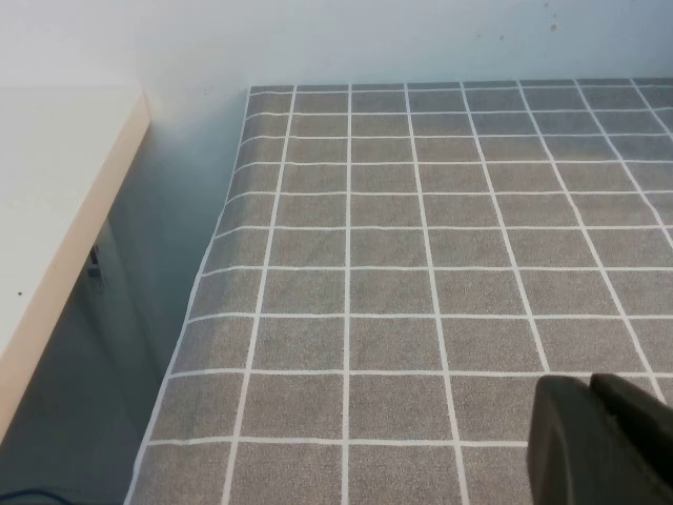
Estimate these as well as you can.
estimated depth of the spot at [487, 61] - 0.556 metres.
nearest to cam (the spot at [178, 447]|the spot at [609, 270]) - The spot at [178, 447].
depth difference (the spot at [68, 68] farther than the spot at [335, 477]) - 0.281 metres.
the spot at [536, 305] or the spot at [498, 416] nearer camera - The spot at [498, 416].
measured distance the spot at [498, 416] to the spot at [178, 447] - 0.150 metres.
